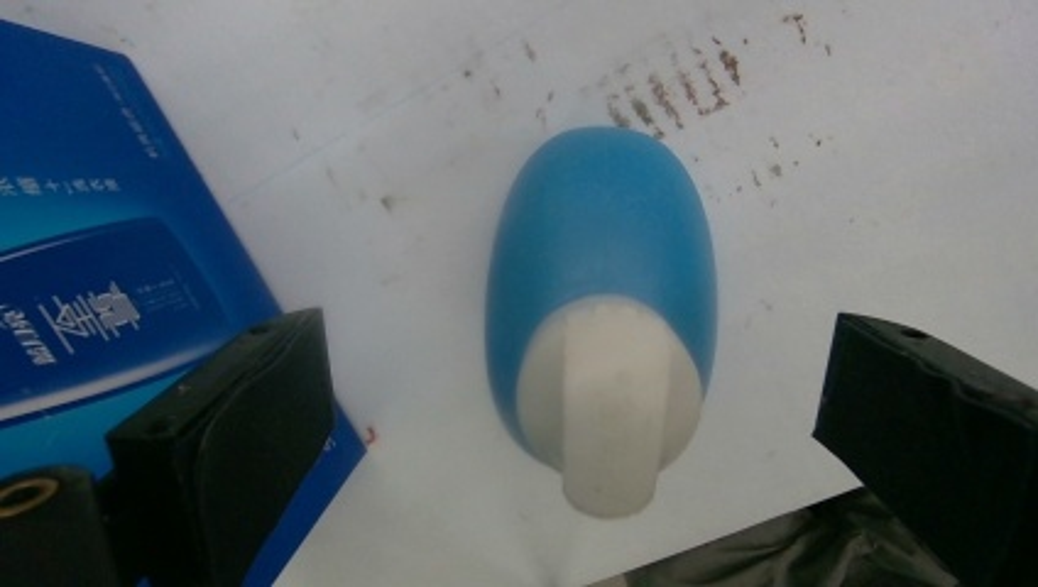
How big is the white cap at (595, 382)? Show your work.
Physical span ≈ 3.1 cm
Edge pixels: (549, 320), (659, 467)
Span in the image = √((659 - 549)² + (467 - 320)²) = 184 px
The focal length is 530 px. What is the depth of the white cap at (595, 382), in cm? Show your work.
Distance from the camera = focal length × physical span / span in the image = 530 × 3.1 / 184 = 8.9 cm
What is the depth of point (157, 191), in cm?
24.6
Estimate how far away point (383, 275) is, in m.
0.287
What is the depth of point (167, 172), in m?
0.257
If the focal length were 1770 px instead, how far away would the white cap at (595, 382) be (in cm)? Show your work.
Distance from the camera = focal length × physical span / span in the image = 1770 × 3.1 / 184 = 29.8 cm
